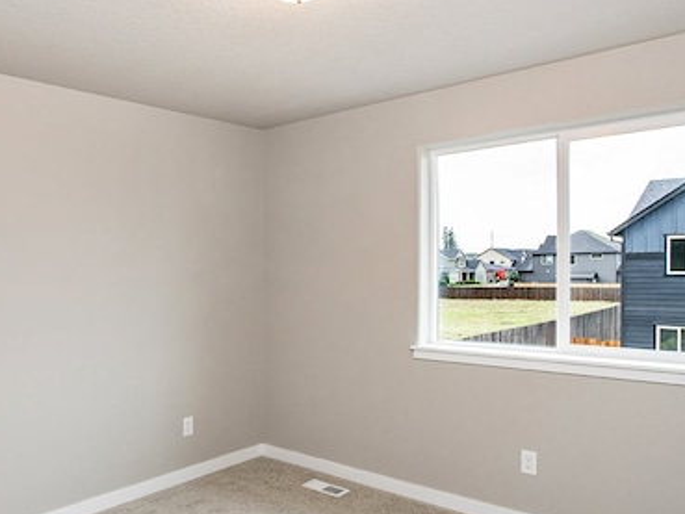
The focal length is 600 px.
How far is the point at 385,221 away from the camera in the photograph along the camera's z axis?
3.88m

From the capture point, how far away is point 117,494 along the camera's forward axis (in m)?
3.38

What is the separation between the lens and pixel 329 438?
13.4 ft

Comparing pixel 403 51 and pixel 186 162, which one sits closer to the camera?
pixel 403 51

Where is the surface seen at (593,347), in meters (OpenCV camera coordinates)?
(1.26, 0.47, 3.33)

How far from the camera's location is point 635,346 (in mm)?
3224

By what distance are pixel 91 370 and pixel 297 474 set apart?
61.9 inches

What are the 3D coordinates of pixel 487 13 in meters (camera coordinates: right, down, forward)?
(0.57, -0.98, 2.57)

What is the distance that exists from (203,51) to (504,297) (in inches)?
84.9

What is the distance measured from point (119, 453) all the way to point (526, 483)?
227 cm

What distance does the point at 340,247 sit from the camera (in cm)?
407

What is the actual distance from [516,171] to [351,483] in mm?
2163

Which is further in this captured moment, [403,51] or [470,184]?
[470,184]

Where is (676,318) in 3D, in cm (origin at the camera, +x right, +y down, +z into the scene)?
(154, 29, 312)

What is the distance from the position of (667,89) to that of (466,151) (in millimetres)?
1075

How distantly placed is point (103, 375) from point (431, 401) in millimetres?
1943

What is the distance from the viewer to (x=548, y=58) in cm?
320

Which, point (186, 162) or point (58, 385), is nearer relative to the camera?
point (58, 385)

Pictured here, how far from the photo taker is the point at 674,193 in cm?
316

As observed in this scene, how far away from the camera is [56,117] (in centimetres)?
313

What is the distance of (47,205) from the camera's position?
3076mm
